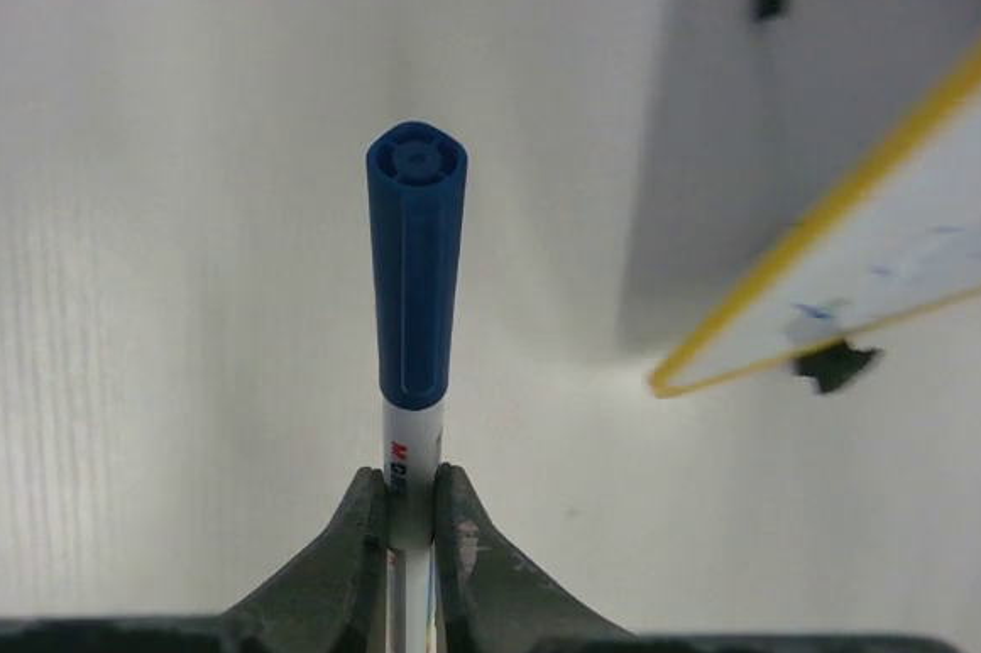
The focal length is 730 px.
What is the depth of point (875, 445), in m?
0.351
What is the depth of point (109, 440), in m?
0.246
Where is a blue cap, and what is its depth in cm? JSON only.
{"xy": [413, 156], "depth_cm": 8.7}
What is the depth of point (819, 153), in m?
0.304
